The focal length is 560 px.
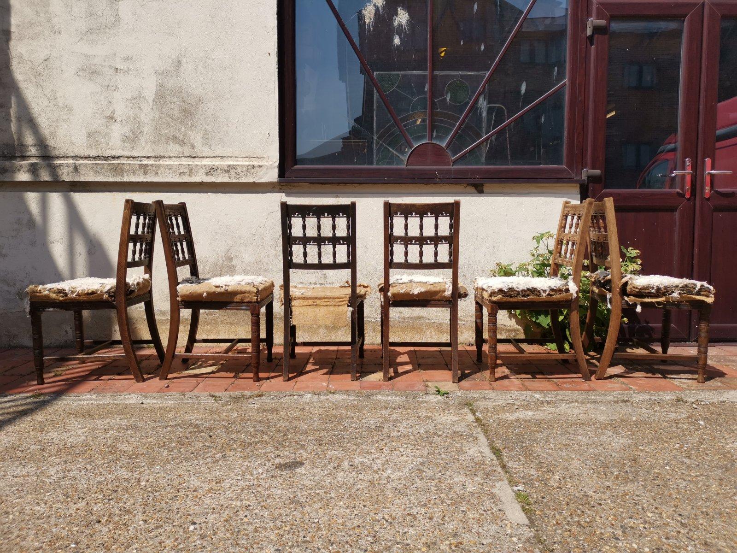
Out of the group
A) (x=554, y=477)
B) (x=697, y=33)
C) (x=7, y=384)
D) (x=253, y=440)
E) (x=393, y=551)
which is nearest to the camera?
(x=393, y=551)

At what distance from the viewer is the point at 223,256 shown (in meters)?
4.50

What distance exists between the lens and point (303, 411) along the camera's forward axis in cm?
290

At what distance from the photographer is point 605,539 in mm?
1718

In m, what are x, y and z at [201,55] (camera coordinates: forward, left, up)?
(4.38, 1.29, 1.71)

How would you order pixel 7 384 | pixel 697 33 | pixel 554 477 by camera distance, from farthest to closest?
pixel 697 33 → pixel 7 384 → pixel 554 477

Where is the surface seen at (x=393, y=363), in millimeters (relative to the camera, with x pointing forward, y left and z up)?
(3914, -171, -604)

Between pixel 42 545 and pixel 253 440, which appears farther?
pixel 253 440

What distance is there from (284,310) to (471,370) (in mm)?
1311

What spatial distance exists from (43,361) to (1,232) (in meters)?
1.58

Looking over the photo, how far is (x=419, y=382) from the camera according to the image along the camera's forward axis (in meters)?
3.45

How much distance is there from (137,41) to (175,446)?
132 inches

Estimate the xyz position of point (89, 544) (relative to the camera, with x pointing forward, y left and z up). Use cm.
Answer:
(173, 85, -82)

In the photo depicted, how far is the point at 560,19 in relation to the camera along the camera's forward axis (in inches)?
175

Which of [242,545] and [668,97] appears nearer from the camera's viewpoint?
[242,545]

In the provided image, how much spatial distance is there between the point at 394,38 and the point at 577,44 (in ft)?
4.70

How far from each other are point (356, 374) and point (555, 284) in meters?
1.34

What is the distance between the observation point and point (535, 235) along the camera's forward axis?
4.43 meters

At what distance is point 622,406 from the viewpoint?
117 inches

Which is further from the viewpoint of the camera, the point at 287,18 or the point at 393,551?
the point at 287,18

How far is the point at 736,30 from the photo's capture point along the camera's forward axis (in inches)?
170

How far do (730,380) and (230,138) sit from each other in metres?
3.85

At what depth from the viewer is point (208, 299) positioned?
11.1 ft
